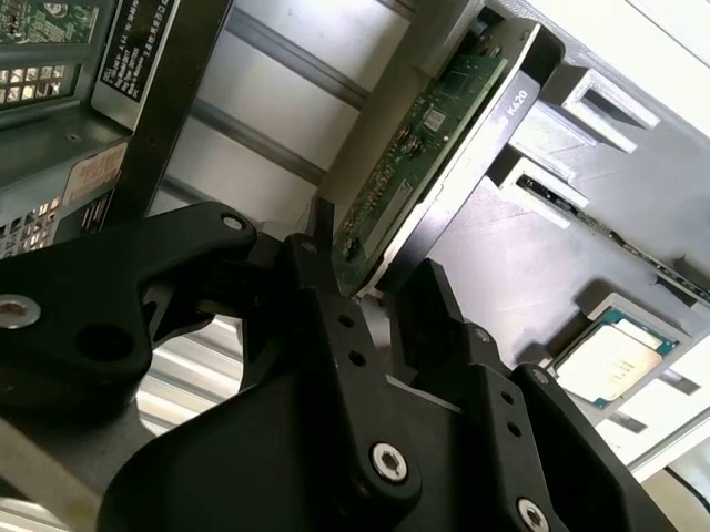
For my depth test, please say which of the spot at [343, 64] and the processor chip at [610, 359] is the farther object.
processor chip at [610, 359]
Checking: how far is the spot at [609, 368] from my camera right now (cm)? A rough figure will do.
22
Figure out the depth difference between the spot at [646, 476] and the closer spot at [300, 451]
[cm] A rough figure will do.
23
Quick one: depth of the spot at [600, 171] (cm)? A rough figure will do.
19
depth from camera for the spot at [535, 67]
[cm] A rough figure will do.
11
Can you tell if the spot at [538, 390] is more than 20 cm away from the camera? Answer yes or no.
No.
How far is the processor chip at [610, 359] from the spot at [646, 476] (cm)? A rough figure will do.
14
